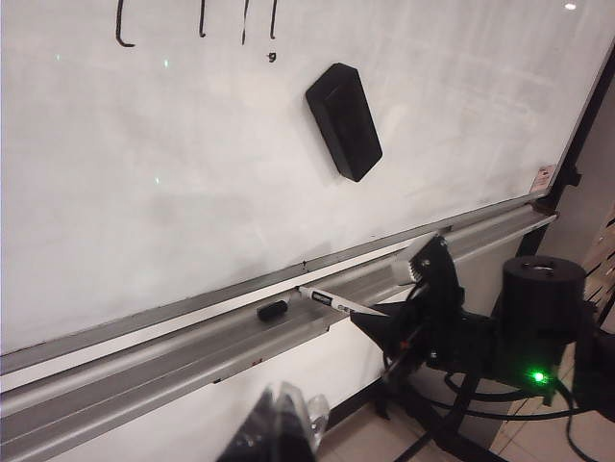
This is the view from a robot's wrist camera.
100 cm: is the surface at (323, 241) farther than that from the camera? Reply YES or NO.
NO

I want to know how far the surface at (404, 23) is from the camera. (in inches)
17.9 in

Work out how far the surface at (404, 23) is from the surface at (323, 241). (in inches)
10.1 in

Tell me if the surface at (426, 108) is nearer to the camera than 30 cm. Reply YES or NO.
NO

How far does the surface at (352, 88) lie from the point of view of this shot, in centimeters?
41.4 cm

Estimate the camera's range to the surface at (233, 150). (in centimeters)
38.4 cm

